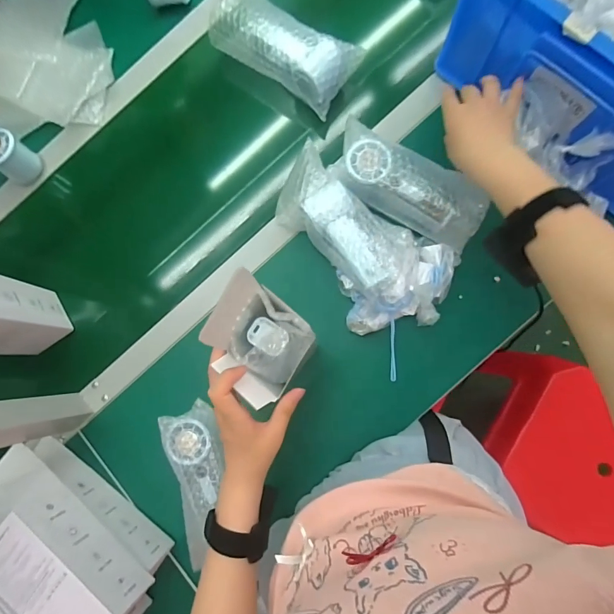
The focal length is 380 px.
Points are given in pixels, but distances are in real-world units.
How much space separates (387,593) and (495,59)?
0.567m

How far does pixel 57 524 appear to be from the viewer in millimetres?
388

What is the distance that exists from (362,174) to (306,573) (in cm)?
43.5

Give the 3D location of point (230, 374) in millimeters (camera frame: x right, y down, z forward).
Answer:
(-69, 61, 330)

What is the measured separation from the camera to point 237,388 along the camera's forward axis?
329mm

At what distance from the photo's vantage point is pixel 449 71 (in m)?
0.554

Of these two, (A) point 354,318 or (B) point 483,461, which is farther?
(A) point 354,318

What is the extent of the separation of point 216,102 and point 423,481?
92.9 centimetres

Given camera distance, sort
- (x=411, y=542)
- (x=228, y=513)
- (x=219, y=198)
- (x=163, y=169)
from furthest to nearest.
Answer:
(x=219, y=198)
(x=163, y=169)
(x=228, y=513)
(x=411, y=542)

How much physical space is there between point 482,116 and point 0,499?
676 millimetres

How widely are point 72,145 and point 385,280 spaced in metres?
0.542

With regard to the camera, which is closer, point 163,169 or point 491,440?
point 491,440

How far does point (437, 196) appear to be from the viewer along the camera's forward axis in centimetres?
48.5

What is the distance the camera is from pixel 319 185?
1.614 feet

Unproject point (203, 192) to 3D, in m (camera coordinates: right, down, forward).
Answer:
(-0.277, -0.301, 0.995)

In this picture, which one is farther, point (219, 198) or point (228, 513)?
point (219, 198)

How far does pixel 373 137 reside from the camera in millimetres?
509

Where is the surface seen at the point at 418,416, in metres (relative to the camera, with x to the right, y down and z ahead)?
(0.145, 0.145, 0.502)

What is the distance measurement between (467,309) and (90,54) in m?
0.688

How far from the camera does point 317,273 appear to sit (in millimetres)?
533

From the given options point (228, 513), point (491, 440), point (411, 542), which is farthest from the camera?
point (491, 440)

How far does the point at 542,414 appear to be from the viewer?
681 millimetres

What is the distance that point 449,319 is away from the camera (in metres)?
0.520
